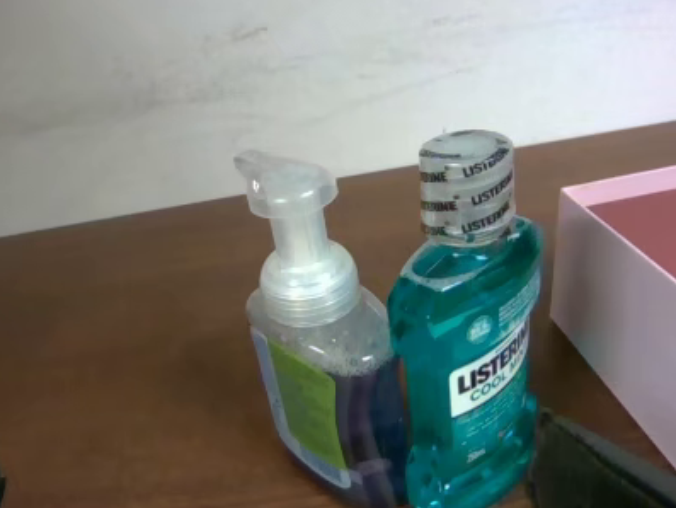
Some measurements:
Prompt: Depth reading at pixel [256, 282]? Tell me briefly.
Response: In this image, the depth of pixel [256, 282] is roughly 18.1 inches.

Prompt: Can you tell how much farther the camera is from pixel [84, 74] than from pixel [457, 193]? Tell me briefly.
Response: From the camera, pixel [84, 74] is more distant than pixel [457, 193] by 13.7 inches.

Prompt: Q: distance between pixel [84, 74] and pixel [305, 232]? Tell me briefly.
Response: The segment joining pixel [84, 74] and pixel [305, 232] has a length of 17.4 inches.

